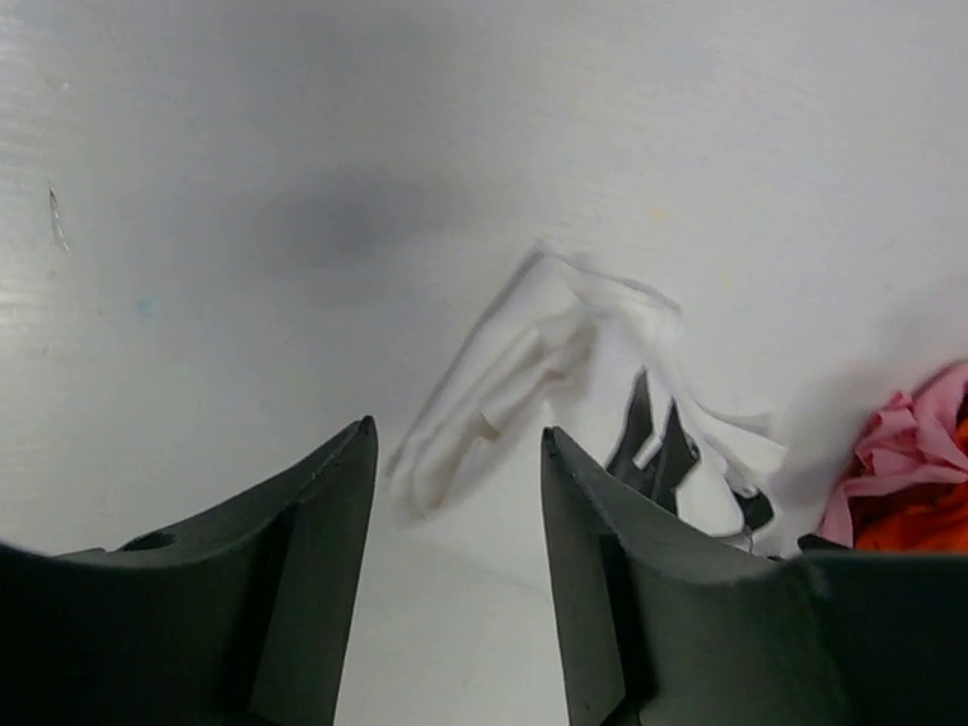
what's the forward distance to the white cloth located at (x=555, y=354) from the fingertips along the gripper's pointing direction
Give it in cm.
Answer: Something like 9.7 centimeters.
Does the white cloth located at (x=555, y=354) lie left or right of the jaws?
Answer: It's right for the white cloth located at (x=555, y=354).
